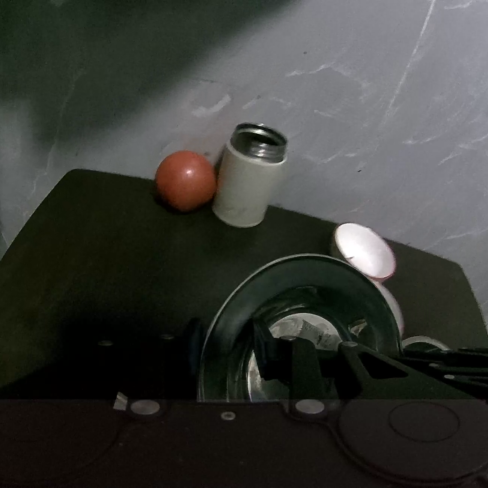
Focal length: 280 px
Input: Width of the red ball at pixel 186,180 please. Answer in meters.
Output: 0.065
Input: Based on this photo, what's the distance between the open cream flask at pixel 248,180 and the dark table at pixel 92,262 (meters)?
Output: 0.171
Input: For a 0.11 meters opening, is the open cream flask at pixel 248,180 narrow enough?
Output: Yes.
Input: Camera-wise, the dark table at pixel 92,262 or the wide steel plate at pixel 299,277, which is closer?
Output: wide steel plate
